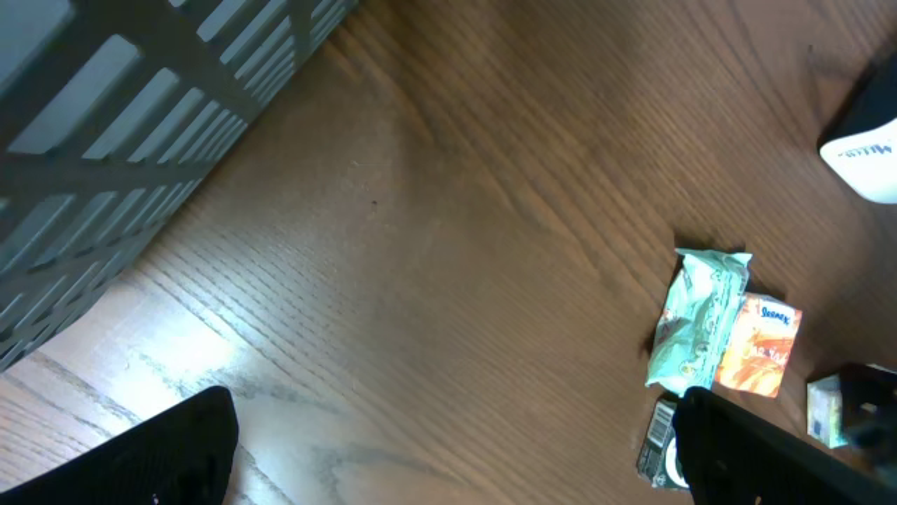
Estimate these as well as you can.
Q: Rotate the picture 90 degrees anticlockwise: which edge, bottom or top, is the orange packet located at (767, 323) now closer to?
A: top
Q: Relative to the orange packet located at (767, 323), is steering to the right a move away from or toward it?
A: toward
